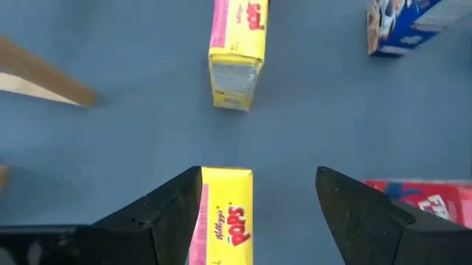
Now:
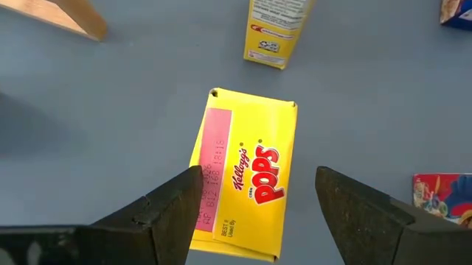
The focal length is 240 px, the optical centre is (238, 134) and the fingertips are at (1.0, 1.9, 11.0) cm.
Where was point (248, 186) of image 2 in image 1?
[226, 236]
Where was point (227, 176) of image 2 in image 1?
[210, 231]
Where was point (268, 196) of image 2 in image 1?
[240, 240]
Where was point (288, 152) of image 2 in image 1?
[250, 206]
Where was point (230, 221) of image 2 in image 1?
[217, 262]
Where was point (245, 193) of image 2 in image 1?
[225, 240]
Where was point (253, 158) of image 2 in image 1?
[227, 216]
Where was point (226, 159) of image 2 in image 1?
[208, 219]
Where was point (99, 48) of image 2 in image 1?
[90, 113]
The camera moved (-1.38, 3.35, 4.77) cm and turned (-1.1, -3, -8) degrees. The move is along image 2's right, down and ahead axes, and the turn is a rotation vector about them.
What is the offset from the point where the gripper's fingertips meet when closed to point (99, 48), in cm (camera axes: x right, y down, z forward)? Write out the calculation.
In image 1: (90, 113)
Lens distortion: small
Without the rotation = (90, 113) rotated by (1.1, 3, 8) degrees = (111, 90)
Parallax in y = 90 - 48 = 42 px
Pixels from centre = 90 - 134 = -44 px
Depth = (focal length * move down - pixels from centre * move ahead) / parallax = (240 * 3.35 - (-44) * 4.77) / 42 = (804 - (-209.88)) / 42 = 1013.88 / 42 = 24.1 cm
Right of the camera: about -14.1 cm
Down from the camera: about -8.8 cm
From the fingertips = (right, down, depth) - fingertips = (-14.1, -8.8, 24.1) - (1.0, 1.9, 11.0) = (-15.1, -10.7, 13.1) cm
Between the fingers? no
